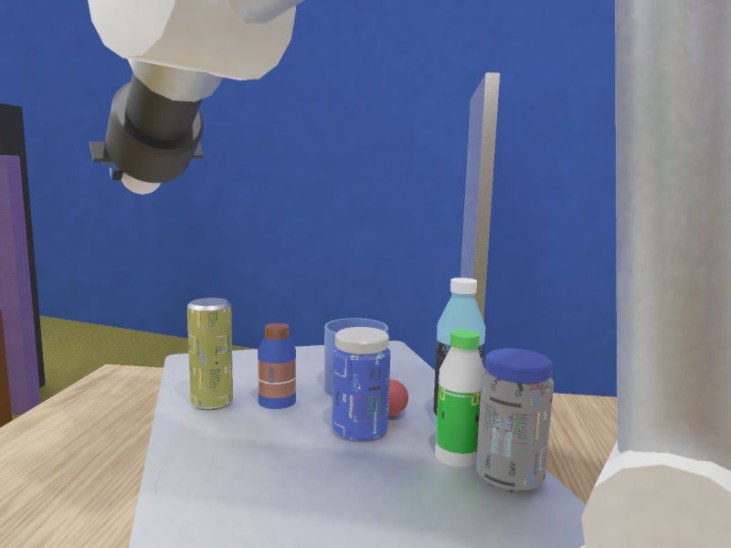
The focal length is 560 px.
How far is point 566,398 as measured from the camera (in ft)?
2.532

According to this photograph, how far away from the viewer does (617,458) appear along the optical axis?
0.349m

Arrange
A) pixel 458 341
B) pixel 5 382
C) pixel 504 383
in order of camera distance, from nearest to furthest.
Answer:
pixel 504 383, pixel 458 341, pixel 5 382

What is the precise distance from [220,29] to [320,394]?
50.8 cm

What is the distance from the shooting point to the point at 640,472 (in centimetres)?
31.4

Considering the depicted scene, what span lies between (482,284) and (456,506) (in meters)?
1.650

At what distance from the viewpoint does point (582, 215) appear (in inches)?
109.69

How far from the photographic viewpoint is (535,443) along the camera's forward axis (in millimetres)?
527

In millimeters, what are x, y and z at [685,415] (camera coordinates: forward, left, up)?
(312, -178, -78)

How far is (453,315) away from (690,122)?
0.379 m

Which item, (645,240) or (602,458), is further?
(602,458)

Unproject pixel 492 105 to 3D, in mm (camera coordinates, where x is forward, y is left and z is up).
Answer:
(1999, -449, 598)

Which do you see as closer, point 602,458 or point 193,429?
point 602,458

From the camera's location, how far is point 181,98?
17.55 inches

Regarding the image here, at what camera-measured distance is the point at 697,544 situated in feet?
0.995

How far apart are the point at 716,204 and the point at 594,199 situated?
2654mm

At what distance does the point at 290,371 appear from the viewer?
712 mm
